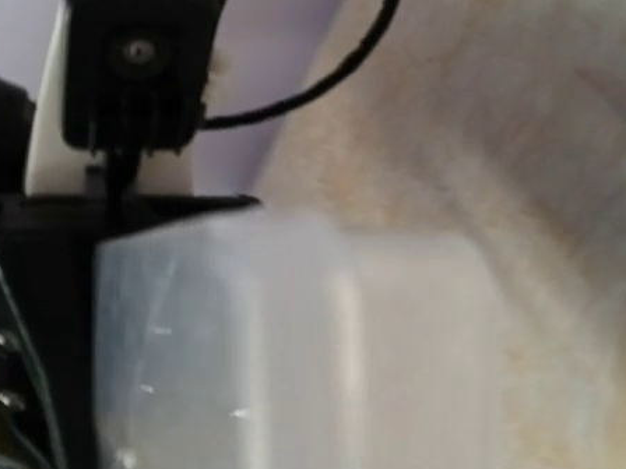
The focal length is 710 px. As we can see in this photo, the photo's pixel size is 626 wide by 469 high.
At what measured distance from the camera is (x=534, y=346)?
27.9 centimetres

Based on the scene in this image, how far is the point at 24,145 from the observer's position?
25.2 centimetres

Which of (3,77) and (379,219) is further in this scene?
(3,77)

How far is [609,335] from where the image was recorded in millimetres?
244

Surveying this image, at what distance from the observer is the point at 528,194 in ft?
1.032

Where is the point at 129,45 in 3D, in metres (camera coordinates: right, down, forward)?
(-0.042, -0.044, 0.158)

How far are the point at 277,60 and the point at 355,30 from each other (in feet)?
0.466

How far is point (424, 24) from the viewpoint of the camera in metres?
0.480

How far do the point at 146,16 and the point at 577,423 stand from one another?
198mm

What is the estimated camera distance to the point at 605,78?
0.287m

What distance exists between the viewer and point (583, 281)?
26.5cm

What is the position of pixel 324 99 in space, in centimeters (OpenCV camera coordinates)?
(1.1, -12.0, 63.0)

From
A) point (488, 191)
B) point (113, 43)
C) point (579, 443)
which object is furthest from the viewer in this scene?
point (488, 191)

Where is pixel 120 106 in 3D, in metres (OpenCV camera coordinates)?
(-0.047, -0.032, 0.171)

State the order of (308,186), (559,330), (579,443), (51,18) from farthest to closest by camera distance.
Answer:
(51,18) > (308,186) > (559,330) > (579,443)

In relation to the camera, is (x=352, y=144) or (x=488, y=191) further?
(x=352, y=144)

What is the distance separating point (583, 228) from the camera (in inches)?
10.80

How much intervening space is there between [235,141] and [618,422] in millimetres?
612

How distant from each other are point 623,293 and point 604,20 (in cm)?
13.0

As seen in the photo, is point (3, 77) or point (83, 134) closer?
point (83, 134)

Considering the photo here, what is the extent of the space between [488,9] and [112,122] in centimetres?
29.5

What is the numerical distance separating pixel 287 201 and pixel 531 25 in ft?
1.057

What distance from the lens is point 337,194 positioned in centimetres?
52.9
